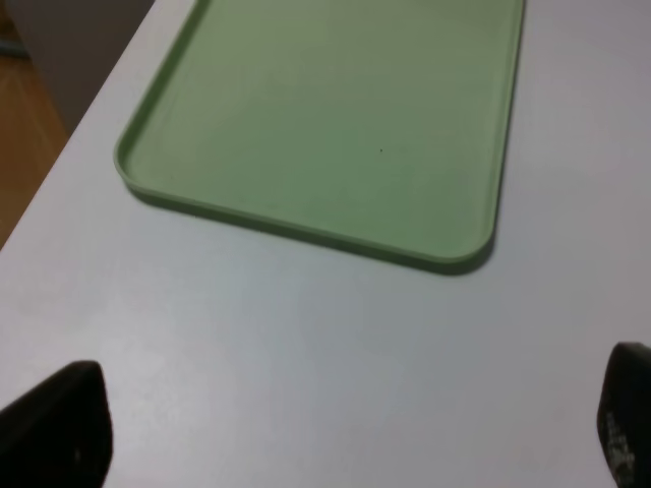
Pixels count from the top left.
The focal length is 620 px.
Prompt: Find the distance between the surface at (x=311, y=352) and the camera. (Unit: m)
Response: 0.376 m

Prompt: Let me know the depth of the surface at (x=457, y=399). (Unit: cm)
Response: 36.5 cm

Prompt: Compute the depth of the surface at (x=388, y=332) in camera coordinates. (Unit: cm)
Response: 38.6 cm

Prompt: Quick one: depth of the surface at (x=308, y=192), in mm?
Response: 438 mm

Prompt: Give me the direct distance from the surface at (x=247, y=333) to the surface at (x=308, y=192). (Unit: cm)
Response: 11.4 cm

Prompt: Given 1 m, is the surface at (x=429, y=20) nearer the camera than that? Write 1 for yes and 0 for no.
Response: 1

